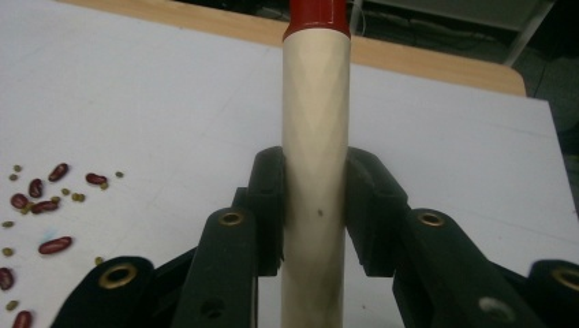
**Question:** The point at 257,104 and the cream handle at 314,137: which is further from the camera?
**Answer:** Farther: the point at 257,104

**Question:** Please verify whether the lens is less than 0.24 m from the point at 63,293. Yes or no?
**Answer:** yes

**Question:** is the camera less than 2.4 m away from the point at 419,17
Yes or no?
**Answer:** yes

